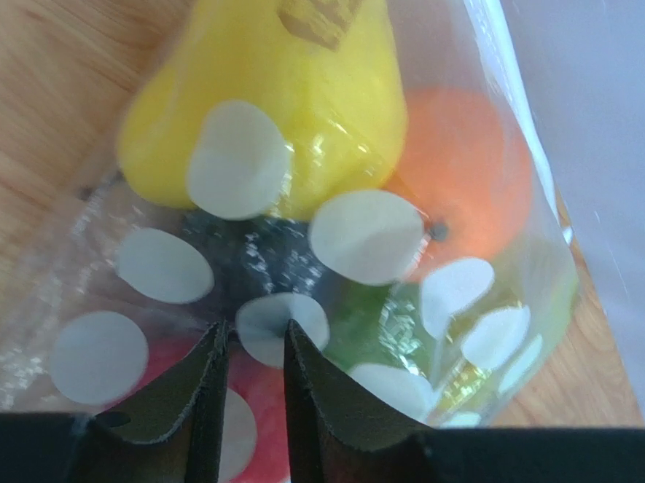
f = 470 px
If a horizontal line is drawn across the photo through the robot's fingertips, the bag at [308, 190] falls above it.
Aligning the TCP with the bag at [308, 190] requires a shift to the right.
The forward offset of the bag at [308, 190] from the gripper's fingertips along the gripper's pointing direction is 0.5 inches.
